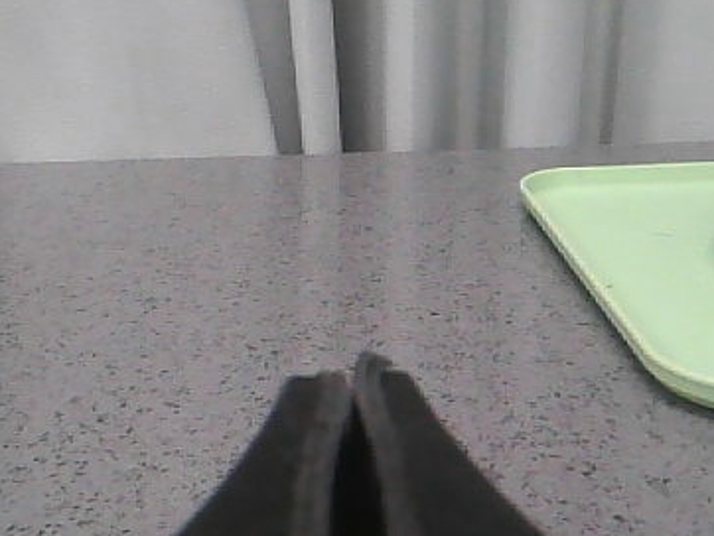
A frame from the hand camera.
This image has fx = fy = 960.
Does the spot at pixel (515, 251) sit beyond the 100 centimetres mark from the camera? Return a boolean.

False

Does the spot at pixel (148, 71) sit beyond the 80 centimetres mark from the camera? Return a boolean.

False

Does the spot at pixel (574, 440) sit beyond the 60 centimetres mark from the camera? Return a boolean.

False

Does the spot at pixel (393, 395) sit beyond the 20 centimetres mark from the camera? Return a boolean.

False

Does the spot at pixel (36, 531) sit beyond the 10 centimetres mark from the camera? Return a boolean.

True

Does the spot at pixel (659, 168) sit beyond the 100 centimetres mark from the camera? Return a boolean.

False

